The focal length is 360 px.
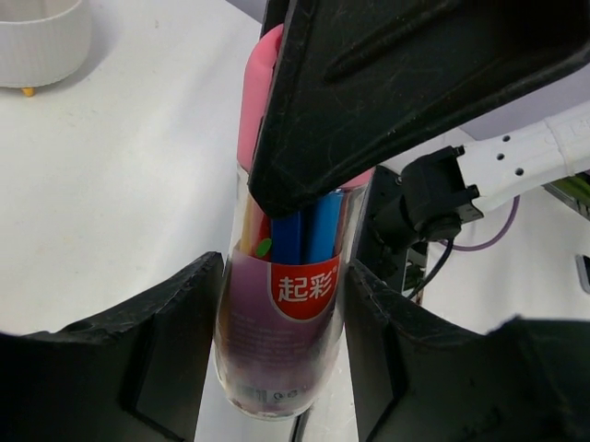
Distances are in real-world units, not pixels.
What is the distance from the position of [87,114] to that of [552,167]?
45.1cm

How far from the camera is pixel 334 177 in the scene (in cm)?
8.2

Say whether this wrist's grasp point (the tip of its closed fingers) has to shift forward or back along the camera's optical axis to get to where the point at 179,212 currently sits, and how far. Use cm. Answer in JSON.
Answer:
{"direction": "forward", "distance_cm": 22.7}

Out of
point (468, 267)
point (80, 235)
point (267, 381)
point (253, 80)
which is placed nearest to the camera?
point (253, 80)

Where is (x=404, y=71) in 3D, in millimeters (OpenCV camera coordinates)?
(22, -30, 71)

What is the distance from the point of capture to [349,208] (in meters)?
0.106

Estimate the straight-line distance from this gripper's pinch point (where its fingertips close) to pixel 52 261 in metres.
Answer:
0.259

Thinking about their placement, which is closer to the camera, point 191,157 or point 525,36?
point 525,36

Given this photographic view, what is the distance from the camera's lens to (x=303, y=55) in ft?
0.248

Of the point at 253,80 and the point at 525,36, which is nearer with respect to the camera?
the point at 525,36

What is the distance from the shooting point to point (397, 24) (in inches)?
2.71

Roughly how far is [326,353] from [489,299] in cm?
50.3

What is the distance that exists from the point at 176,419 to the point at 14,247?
0.290m

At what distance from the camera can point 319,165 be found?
0.269 ft

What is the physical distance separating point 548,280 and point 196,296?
2.278 feet

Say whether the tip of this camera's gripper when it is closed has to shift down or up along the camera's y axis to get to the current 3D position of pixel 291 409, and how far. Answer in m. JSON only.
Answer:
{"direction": "down", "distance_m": 0.049}

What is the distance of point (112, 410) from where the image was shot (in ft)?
0.217

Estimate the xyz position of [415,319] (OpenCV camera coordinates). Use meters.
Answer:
(0.027, 0.022, 0.082)

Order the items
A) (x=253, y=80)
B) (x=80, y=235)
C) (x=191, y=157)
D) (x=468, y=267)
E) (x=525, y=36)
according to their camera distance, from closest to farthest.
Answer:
1. (x=525, y=36)
2. (x=253, y=80)
3. (x=80, y=235)
4. (x=191, y=157)
5. (x=468, y=267)

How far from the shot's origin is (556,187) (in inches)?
30.20

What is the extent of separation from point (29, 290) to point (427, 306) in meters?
0.440

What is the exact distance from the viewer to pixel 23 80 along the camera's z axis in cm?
32.9

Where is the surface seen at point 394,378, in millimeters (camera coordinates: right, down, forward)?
(20, 30, 71)

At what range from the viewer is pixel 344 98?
0.075m

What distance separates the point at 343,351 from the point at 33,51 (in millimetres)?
409

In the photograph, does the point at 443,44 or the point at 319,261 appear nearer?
the point at 443,44

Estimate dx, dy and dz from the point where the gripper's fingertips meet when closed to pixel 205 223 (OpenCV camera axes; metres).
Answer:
(-0.089, -0.018, 0.234)
